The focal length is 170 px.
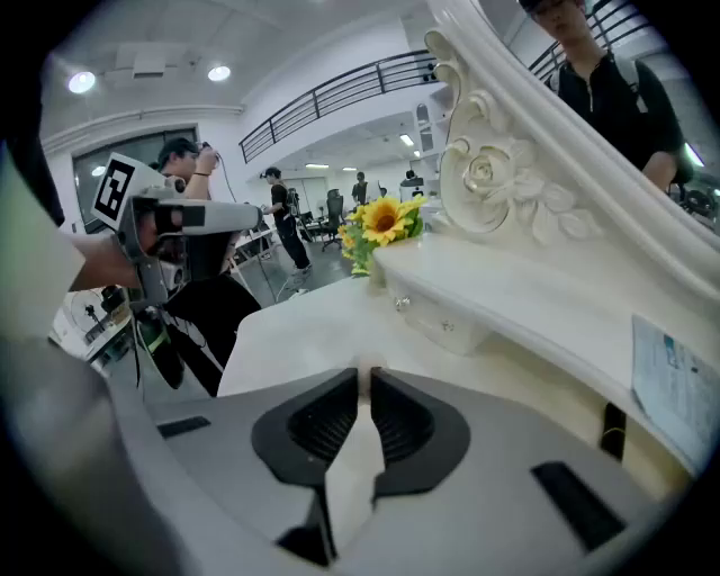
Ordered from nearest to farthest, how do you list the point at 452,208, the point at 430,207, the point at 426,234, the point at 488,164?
1. the point at 488,164
2. the point at 452,208
3. the point at 426,234
4. the point at 430,207

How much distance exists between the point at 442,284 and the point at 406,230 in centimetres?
15.9

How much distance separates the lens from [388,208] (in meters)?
0.283

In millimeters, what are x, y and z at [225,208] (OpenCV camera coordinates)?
(-128, -72, 123)

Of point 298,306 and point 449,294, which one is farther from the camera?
point 298,306

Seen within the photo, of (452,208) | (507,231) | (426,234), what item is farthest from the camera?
(426,234)

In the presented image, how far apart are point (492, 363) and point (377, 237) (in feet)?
0.775

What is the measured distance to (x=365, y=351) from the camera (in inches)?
8.43

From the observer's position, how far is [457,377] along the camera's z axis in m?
0.158

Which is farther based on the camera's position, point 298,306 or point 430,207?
point 430,207

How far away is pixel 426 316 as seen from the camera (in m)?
0.198

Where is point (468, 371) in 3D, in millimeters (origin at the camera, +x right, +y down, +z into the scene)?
(114, 94, 160)

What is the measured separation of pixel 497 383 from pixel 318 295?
1.112ft

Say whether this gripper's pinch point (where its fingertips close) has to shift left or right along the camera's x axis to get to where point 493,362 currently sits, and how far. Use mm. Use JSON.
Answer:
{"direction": "right", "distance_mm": 154}

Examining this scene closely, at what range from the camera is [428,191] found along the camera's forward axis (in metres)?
1.884

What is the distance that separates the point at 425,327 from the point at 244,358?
11.01 inches

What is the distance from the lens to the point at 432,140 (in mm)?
1394

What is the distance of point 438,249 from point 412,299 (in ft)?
0.279

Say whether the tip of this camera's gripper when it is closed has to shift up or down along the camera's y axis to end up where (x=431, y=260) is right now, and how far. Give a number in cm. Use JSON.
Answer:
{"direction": "up", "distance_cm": 8.6}

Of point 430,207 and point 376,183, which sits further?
point 376,183

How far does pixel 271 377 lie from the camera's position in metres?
0.195

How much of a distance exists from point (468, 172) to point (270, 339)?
38.7cm

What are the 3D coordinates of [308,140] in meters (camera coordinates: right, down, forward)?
(-1.281, -3.332, 3.056)

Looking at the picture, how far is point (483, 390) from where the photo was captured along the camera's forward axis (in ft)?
0.449

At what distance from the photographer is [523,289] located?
0.399ft

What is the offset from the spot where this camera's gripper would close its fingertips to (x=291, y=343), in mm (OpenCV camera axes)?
(-107, 36, 140)

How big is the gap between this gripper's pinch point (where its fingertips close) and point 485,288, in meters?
0.130
